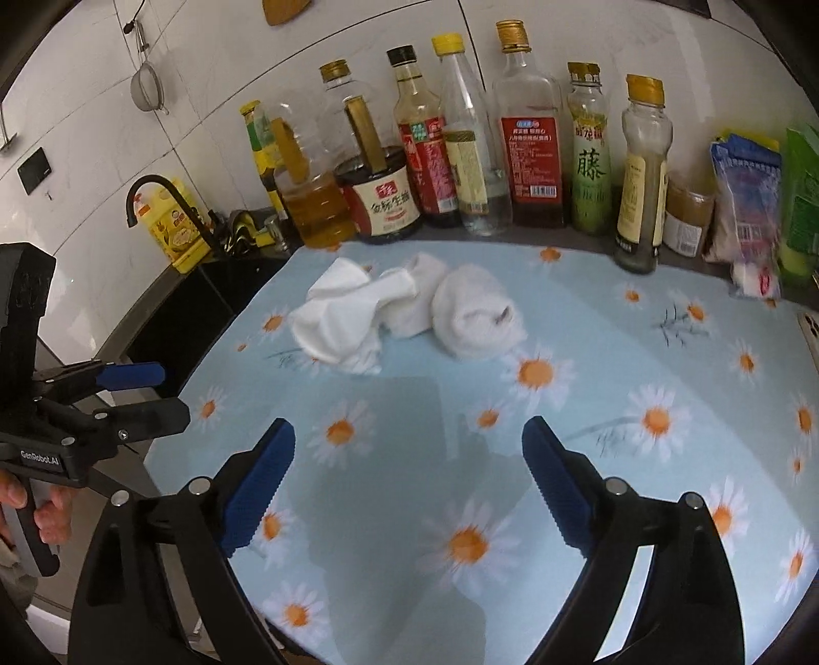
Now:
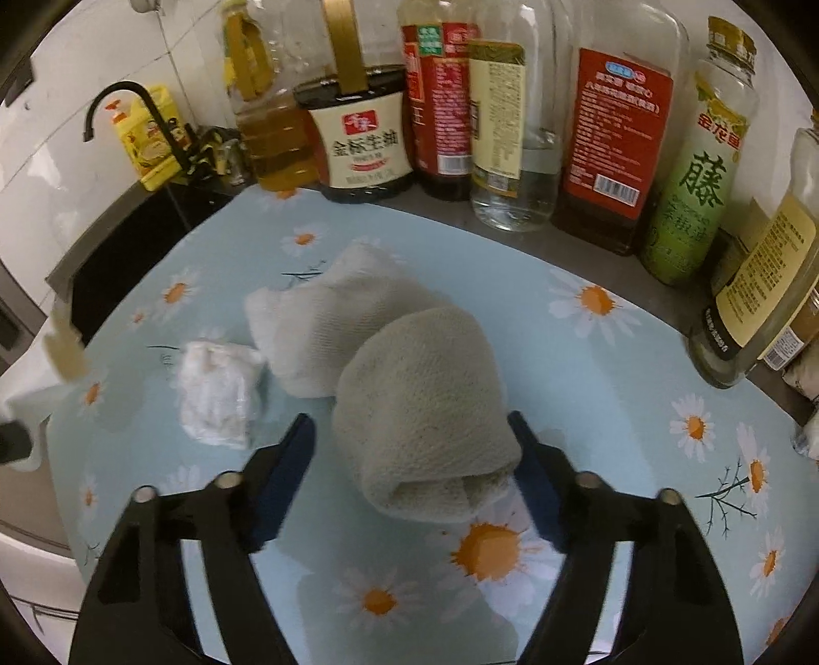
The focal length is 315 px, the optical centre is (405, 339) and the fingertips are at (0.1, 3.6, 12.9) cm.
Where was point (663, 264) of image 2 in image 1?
[586, 222]
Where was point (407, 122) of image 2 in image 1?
[412, 184]
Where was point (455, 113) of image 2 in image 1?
[442, 173]
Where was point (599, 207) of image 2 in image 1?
[537, 204]
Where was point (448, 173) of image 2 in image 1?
[445, 210]
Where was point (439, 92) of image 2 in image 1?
[431, 162]
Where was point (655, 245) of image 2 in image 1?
[578, 214]
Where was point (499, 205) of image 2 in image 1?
[481, 222]
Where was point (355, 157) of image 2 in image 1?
[386, 212]
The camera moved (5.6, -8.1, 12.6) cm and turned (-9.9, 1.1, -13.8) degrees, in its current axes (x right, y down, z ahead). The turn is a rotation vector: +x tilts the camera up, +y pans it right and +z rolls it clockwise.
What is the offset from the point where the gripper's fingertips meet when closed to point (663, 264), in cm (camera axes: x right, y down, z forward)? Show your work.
Match in image 1: (586, 222)
Lens distortion: large, but it has little effect on this depth
Without the rotation = (586, 222) rotated by (9.9, -1.1, 13.8) degrees = (621, 208)
Disparity in y = 208 - 264 = -56 px
Pixels from centre = 208 - 339 = -131 px
Depth = (focal length * move down - pixels from centre * move ahead) / disparity = (315 * (-8.1) - (-131) * 12.6) / (-56) = (-2551.5 - (-1650.6)) / (-56) = -900.9 / (-56) = 16.1 cm
Right of the camera: about 18.1 cm
Down from the camera: about -5.3 cm
From the fingertips = (right, down, depth) - fingertips = (18.1, -5.3, 16.1) - (0.1, 3.6, 12.9) = (18.0, -8.9, 3.2) cm
Between the fingers? no
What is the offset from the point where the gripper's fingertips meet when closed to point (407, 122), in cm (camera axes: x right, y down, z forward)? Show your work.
Match in image 1: (412, 184)
Lens distortion: too large to triangulate
Estimated depth: about 21.0 cm
Right of the camera: about 0.1 cm
Down from the camera: about -17.6 cm
From the fingertips = (right, down, depth) - fingertips = (0.1, -17.6, 21.0) - (0.1, 3.6, 12.9) = (0.0, -21.2, 8.1) cm
Between the fingers? no
